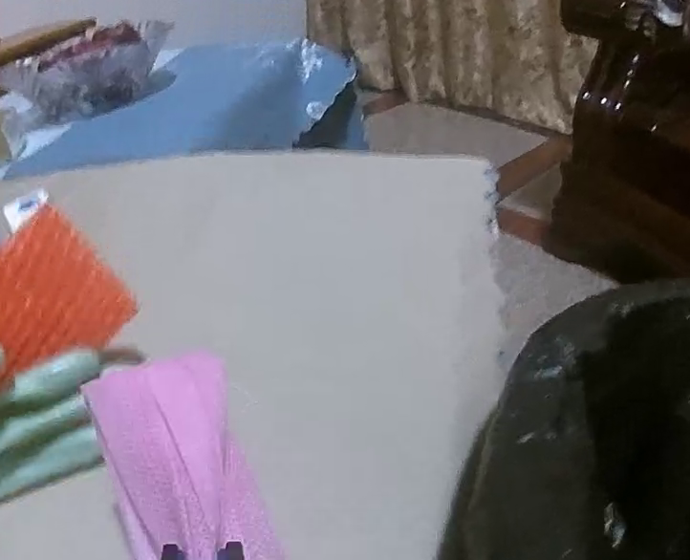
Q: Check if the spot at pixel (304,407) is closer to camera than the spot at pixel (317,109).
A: Yes.
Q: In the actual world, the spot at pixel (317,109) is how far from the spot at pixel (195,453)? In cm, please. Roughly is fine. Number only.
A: 85
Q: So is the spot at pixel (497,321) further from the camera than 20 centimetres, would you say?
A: Yes.
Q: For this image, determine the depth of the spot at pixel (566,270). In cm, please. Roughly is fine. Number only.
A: 124
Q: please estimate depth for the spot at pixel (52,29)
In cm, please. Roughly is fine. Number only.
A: 138
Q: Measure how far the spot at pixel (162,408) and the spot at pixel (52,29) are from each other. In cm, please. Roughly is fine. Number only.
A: 163
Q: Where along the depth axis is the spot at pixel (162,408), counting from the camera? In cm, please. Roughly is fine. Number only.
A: 13
